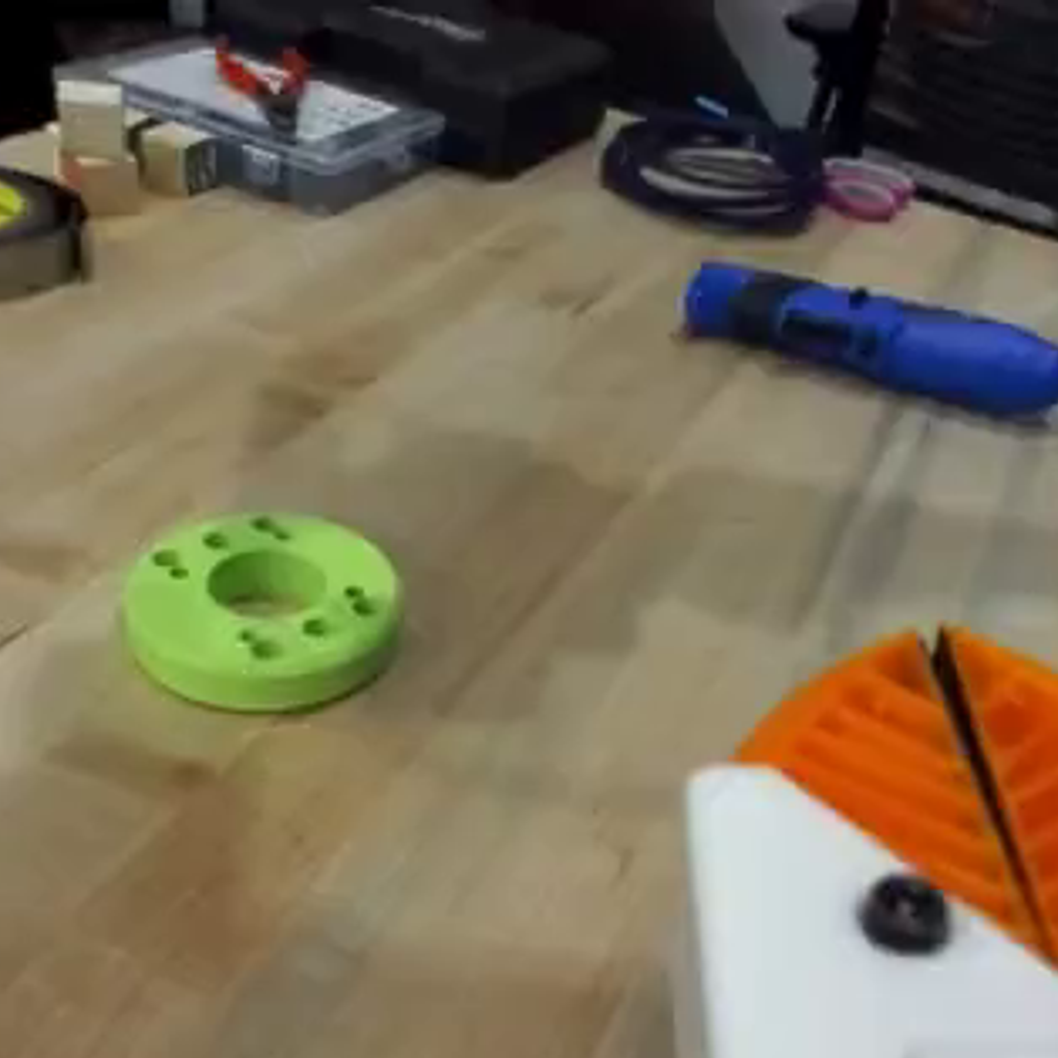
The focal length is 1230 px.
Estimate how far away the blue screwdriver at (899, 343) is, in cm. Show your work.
Real size ~ 4.3 cm
Edges: (889, 386), (909, 304)
Size in the image = sqrt((909 - 889)**2 + (386 - 304)**2) = 84 px
Distance from the camera = focal length * real size / size in the image = 1230 * 4.3 / 84 = 63.0 cm
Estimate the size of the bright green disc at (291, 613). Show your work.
Real size ~ 8.5 cm
Edges: (122, 613), (399, 613)
Size in the image = 399 - 122 = 277 px
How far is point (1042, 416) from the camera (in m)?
0.66
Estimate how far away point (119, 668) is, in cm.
39.2
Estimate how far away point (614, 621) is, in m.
0.46
